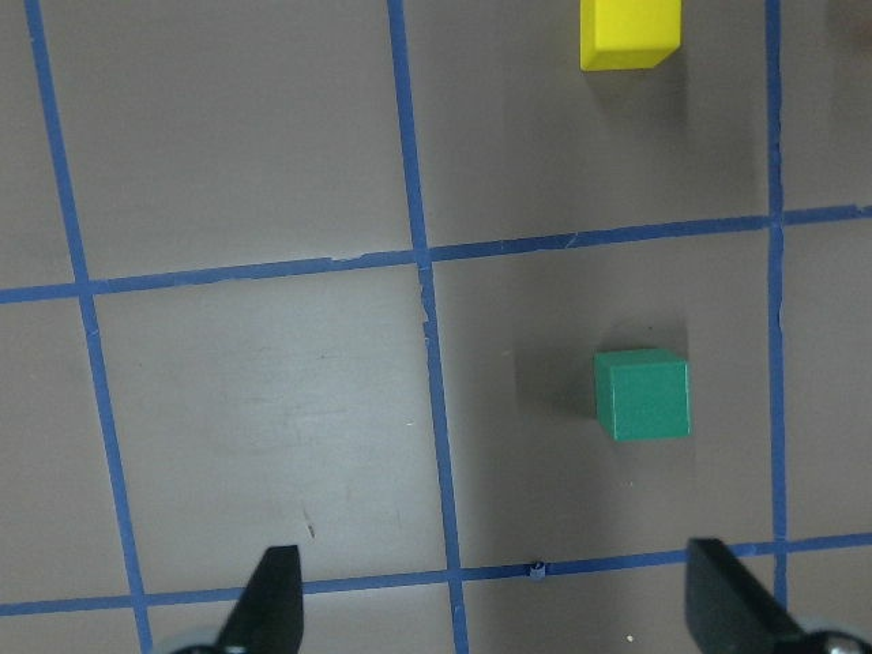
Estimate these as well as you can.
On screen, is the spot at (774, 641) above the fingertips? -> no
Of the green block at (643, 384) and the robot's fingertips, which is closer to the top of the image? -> the green block at (643, 384)
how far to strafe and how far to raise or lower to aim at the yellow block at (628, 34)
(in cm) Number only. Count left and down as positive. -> (-9.5, -20.4)
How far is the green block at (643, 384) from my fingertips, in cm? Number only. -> 26.4
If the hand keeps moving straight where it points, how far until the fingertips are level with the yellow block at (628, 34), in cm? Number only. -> 23.1
